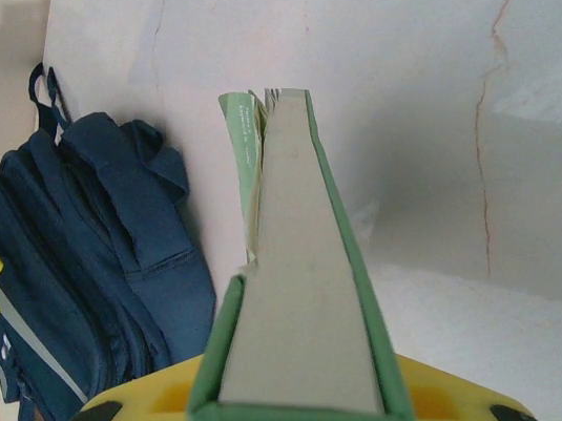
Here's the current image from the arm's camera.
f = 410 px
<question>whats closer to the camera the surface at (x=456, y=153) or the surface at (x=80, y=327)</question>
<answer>The surface at (x=456, y=153)</answer>
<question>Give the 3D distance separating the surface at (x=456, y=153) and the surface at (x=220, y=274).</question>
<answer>Approximately 19.9 centimeters</answer>
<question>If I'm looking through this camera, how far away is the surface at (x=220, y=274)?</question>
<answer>Approximately 30.4 centimeters</answer>
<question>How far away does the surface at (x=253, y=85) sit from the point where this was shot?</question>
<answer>Approximately 23.7 centimeters</answer>
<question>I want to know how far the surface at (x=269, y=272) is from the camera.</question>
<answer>Approximately 6.9 centimeters</answer>
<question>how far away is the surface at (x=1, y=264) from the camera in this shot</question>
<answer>Approximately 31.7 centimeters</answer>
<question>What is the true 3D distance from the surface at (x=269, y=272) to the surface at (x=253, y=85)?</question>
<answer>Approximately 18.8 centimeters</answer>
